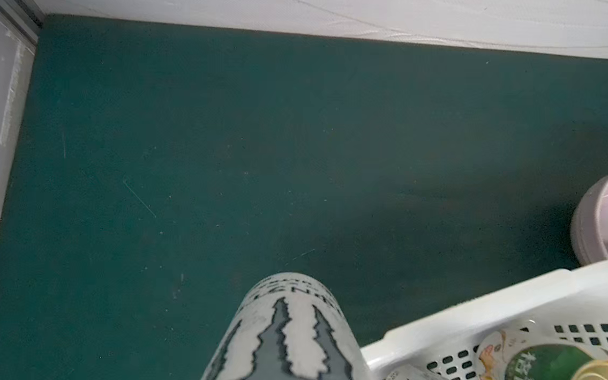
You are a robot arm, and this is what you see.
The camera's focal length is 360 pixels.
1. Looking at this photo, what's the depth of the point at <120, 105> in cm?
Roughly 40.0 cm
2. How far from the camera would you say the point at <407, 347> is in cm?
Roughly 24.2 cm
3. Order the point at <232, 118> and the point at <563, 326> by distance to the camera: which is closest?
The point at <563, 326>
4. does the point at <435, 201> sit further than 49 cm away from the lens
No
